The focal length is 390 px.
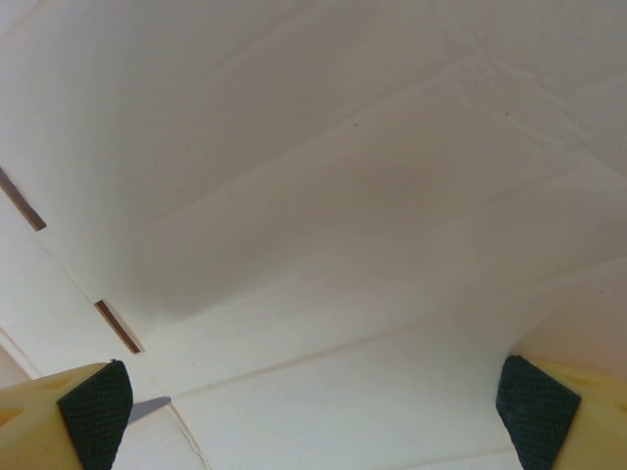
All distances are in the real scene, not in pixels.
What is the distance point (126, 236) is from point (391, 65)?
0.272ft

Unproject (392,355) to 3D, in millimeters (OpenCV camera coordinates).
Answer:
(22, 31, 100)

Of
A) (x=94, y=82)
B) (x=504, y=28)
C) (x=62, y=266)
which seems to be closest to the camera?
(x=504, y=28)

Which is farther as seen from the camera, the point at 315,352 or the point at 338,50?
the point at 315,352

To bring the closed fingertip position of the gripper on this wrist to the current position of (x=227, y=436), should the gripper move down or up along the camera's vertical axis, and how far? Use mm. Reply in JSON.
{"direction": "down", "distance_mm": 30}

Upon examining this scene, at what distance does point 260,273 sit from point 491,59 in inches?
2.81

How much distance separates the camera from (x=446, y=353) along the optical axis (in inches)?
3.80

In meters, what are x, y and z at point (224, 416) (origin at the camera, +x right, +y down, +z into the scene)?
(-0.027, 0.057, 0.121)

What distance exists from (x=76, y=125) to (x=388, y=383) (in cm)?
10.8

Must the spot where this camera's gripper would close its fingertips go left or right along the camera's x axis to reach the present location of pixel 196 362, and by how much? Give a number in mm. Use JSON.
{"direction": "left", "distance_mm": 36}

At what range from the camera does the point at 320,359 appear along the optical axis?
0.106 metres

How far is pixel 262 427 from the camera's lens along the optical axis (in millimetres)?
119

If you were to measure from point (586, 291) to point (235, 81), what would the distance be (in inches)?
3.59

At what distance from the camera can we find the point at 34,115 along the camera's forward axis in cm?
10.4

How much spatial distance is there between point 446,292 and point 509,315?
15 mm

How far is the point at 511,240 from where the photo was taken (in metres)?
0.084

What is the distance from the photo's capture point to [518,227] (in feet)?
0.272

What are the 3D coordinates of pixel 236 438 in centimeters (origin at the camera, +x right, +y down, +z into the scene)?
(-2.3, 6.5, 12.3)

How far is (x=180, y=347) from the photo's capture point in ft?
0.383

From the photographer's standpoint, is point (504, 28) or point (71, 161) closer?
point (504, 28)

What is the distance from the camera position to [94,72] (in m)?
0.096

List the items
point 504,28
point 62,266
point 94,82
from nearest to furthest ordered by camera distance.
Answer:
point 504,28, point 94,82, point 62,266

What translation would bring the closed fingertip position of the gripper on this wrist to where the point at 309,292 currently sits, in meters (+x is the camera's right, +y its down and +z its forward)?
(-0.001, -0.021, 0.007)

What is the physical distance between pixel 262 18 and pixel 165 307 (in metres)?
0.082

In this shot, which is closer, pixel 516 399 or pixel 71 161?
pixel 516 399

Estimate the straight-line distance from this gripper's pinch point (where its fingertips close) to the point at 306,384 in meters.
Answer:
0.018

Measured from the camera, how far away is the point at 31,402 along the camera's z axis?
0.232 feet
